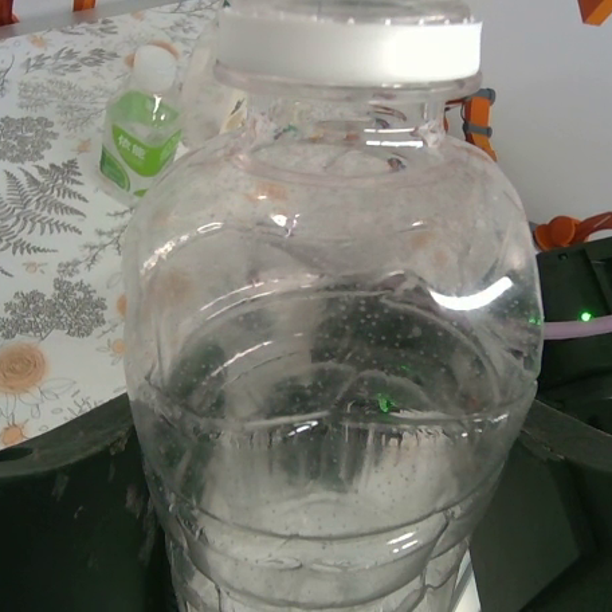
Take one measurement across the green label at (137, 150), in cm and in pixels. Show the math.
Real span ≈ 4.8 cm
Edges: (117, 149), (173, 154)
Apparent span = √((173 - 117)² + (154 - 149)²) = 56 px
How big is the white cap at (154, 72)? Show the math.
Real span ≈ 3.5 cm
Edges: (154, 46), (154, 93)
Apparent span = 93 - 46 = 47 px
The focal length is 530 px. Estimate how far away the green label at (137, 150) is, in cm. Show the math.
Depth = focal length · real span / apparent span = 530 · 4.8 / 56 = 45.4 cm
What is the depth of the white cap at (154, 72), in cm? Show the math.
Depth = focal length · real span / apparent span = 530 · 3.5 / 47 = 39.5 cm
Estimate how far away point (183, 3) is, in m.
0.72
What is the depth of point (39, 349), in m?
0.42
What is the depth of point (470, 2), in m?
0.72
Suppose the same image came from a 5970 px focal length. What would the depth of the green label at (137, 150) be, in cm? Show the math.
Depth = focal length · real span / apparent span = 5970 · 4.8 / 56 = 511.7 cm
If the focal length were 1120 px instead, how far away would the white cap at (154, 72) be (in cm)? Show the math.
Depth = focal length · real span / apparent span = 1120 · 3.5 / 47 = 83.4 cm
